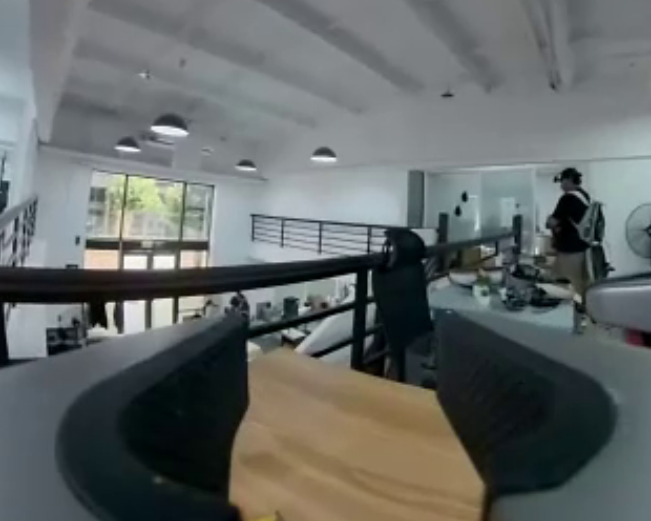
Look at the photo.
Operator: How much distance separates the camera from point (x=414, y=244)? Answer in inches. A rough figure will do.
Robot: 58 inches
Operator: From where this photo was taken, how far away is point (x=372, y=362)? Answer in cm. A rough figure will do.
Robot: 174 centimeters
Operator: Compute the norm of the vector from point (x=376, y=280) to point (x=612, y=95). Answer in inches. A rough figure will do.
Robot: 228 inches
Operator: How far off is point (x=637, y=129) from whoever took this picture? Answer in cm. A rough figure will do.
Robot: 350 centimeters
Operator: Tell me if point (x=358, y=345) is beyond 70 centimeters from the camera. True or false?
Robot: true
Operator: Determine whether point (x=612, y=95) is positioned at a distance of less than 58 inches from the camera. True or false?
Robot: false
